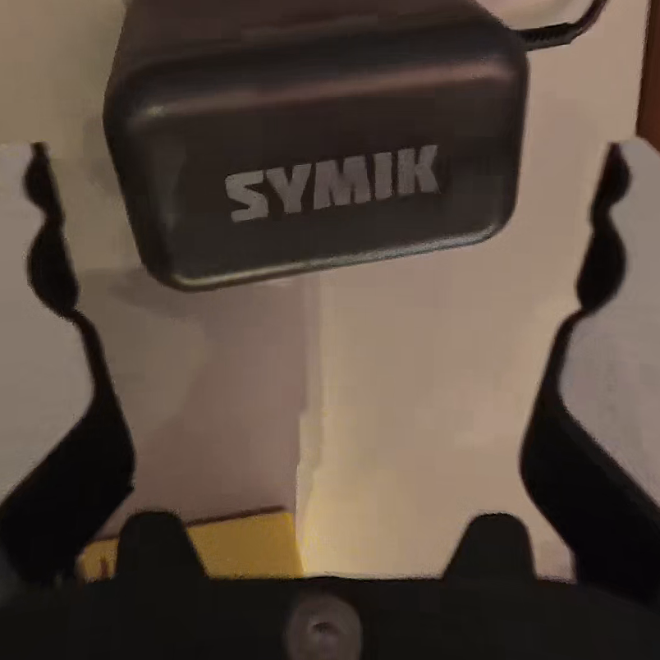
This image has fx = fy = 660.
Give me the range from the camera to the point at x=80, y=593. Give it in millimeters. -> Approximately 58 mm.
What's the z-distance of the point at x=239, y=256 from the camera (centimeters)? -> Approximately 12.3 cm.
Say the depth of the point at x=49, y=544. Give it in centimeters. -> Approximately 7.4 cm.
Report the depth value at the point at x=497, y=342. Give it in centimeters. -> Approximately 24.7 cm.
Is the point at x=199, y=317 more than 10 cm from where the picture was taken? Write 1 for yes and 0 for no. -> 1
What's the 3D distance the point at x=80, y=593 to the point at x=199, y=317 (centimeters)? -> Approximately 15.8 cm.
